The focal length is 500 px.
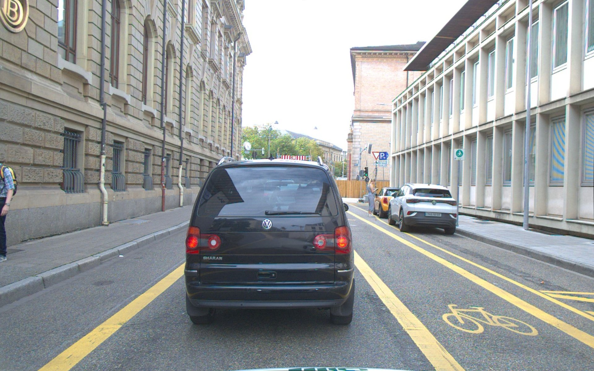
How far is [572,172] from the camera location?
15596 mm

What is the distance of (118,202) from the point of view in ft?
53.0

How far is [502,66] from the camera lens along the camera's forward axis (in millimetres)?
21440

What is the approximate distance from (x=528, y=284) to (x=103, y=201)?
1176 centimetres

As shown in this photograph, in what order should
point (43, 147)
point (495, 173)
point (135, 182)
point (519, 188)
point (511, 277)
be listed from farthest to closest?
point (495, 173), point (519, 188), point (135, 182), point (43, 147), point (511, 277)

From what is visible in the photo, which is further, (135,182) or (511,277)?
(135,182)

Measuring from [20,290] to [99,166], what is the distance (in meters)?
8.42

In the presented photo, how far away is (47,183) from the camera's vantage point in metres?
11.6

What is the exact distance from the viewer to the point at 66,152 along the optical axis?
13035 millimetres

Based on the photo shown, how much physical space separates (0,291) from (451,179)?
24232 millimetres

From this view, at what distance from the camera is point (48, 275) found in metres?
7.64

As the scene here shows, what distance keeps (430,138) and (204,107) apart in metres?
15.2

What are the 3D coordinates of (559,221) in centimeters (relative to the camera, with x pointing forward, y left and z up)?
(1611, -831, -120)

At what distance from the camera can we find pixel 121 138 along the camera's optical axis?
55.4 ft

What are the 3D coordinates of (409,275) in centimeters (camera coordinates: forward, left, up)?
(848, -183, -151)

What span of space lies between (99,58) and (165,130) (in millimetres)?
8629

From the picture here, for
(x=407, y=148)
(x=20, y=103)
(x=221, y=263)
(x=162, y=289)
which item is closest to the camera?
(x=221, y=263)

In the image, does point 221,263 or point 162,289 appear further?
point 162,289

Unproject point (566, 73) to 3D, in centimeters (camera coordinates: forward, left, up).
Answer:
(1617, -858, 335)

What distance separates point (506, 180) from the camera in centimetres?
2115

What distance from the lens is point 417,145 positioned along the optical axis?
122 ft

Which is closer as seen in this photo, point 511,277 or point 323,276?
point 323,276

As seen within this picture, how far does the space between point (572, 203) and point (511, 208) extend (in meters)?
4.58
